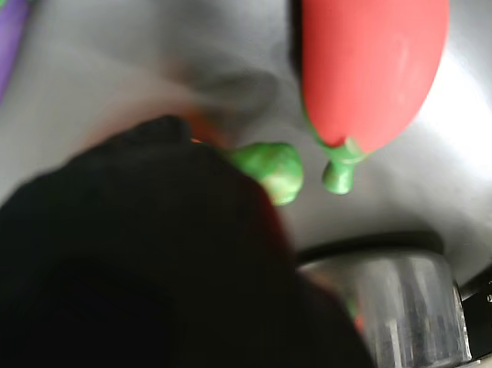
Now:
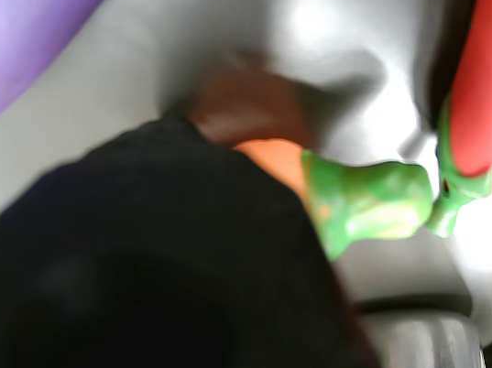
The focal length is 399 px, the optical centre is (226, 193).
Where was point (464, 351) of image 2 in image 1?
[430, 286]
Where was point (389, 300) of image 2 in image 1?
[348, 240]
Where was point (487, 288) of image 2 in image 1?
[450, 224]
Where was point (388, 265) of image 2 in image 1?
[331, 212]
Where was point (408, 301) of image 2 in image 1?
[367, 240]
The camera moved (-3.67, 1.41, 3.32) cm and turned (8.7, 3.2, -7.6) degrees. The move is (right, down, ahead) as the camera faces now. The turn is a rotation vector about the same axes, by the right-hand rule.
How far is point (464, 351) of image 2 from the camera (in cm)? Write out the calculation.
In image 1: (430, 286)
Lens distortion: too large to triangulate
Depth by eye ≈ 19.1 cm
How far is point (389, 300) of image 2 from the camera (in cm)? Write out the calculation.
In image 1: (348, 240)
Lens distortion: too large to triangulate
Depth by eye ≈ 20.7 cm
